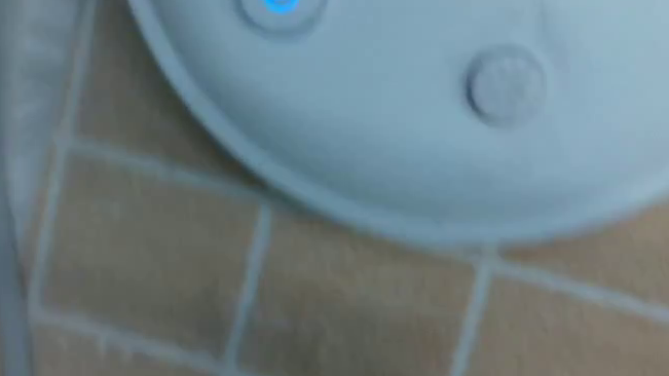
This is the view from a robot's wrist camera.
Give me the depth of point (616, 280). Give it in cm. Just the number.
19.1
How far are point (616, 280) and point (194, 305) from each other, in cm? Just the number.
8.9
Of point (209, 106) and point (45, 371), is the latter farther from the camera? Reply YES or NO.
YES
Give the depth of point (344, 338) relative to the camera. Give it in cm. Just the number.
19.9
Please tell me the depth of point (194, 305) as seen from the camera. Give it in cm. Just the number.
20.3
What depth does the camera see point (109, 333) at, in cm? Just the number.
20.6
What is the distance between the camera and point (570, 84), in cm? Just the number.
15.9
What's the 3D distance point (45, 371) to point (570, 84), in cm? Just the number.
13.0
